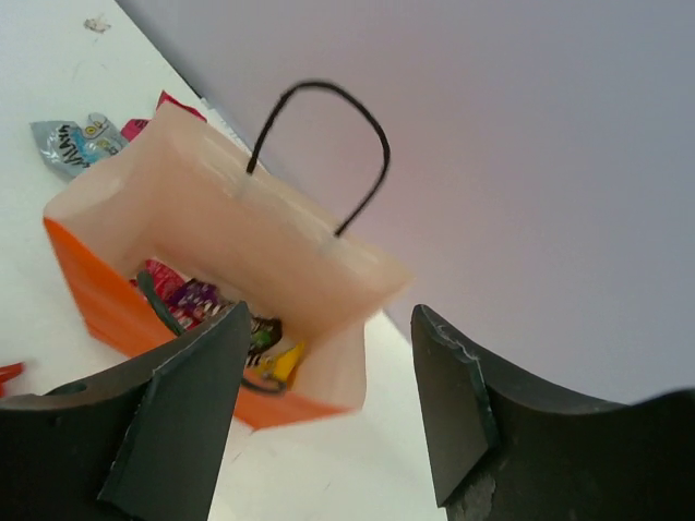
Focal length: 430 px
Estimate the camera's range to pixel x=466, y=419.
A: 2.1 inches B: 3.3 inches C: 1.3 inches D: 5.2 inches
-> B
camera to pixel x=250, y=31 distance pls
A: 11.1 inches B: 19.6 inches C: 34.7 inches
-> B
I want to know how far pixel x=416, y=220 is from the camera.
A: 31.9 inches B: 52.5 inches C: 19.4 inches D: 11.7 inches
-> C
